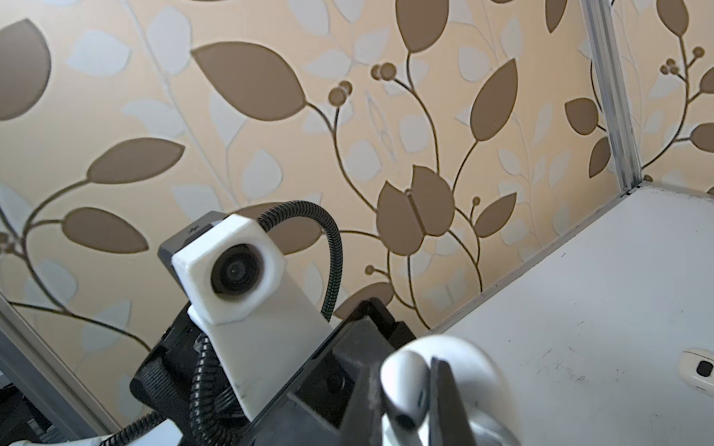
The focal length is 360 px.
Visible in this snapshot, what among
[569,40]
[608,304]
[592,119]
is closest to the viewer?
[608,304]

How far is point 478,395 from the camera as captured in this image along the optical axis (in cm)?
10.1

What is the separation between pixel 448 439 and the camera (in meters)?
0.071

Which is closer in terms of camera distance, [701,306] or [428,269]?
[701,306]

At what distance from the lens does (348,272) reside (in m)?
0.646

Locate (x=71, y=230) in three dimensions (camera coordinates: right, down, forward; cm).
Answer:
(-36.6, 0.5, 53.4)

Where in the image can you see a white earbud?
(405, 382)

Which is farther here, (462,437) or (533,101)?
(533,101)

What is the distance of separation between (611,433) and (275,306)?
1.385ft

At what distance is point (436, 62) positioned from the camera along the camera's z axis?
578mm

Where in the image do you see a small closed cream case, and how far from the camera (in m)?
(709, 373), 0.364 m

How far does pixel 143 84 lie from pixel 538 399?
63.5 cm

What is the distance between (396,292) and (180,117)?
0.433 meters

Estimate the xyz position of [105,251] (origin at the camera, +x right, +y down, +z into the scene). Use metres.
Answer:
(-0.333, 0.032, 0.550)

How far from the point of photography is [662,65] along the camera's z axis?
1.831 ft

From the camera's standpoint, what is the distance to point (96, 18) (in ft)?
1.538

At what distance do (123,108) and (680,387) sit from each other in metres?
0.743

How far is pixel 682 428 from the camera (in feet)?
1.190

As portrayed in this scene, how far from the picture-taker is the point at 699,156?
1.894ft
